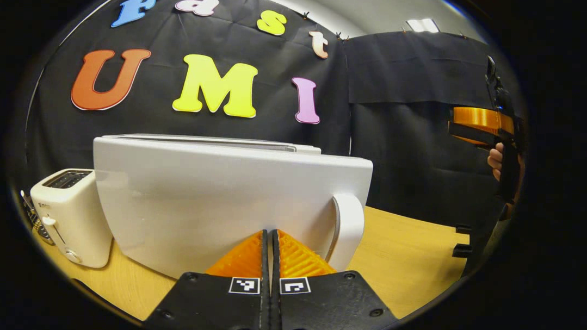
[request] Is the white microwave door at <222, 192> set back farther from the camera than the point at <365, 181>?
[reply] no
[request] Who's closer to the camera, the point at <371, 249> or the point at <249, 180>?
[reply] the point at <249, 180>
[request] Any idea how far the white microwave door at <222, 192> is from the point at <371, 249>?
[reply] 0.383 m
